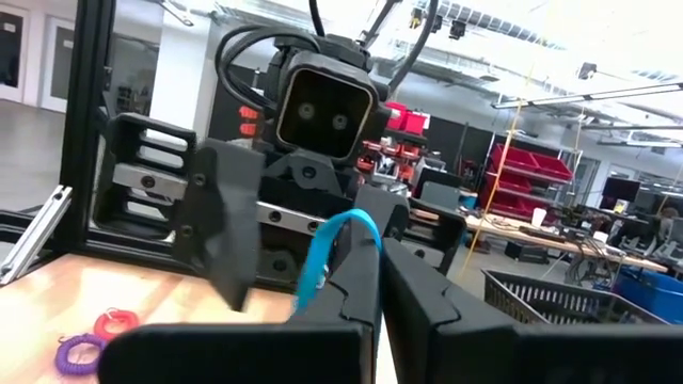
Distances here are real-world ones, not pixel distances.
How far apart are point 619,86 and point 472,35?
1.986m

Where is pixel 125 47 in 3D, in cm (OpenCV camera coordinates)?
(-311.7, -209.1, 488.0)

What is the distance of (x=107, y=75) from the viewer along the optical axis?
1.663 ft

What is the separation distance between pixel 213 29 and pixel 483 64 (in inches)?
150.71

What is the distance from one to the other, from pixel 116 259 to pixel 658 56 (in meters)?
5.217

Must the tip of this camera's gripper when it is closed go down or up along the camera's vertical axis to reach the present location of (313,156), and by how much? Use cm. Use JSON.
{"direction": "up", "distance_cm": 3.9}

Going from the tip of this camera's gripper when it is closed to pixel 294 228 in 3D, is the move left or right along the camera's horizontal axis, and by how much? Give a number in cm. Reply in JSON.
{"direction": "left", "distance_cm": 3.6}

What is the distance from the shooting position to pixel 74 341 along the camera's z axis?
0.359 meters

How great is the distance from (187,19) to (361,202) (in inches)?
228.72

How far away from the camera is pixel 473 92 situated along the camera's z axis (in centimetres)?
483.4

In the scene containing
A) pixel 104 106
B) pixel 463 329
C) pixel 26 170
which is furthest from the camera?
pixel 26 170

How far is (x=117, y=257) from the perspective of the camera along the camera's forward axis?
550 mm

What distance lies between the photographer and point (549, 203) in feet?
14.035

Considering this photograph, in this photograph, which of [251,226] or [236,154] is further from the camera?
[236,154]

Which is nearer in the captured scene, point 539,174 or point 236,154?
point 236,154

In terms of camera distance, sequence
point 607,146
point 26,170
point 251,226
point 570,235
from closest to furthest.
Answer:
point 251,226 → point 570,235 → point 26,170 → point 607,146

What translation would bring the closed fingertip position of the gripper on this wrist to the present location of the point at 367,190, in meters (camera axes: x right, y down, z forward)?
(0.001, -0.020, 0.060)

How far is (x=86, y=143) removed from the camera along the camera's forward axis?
1.687 ft

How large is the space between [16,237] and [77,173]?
0.462 ft

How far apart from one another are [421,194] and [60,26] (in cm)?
482.2

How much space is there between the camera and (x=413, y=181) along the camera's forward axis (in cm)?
224.7

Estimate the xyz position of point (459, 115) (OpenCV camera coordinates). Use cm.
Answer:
(163.9, -109.9, 485.3)

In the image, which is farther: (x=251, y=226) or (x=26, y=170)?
(x=26, y=170)

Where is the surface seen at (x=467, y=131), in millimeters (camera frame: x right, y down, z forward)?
(1725, -856, 4758)

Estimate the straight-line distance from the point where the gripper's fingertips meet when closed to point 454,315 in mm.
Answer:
50

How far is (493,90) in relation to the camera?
477.5cm

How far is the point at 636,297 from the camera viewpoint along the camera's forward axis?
2.486 m
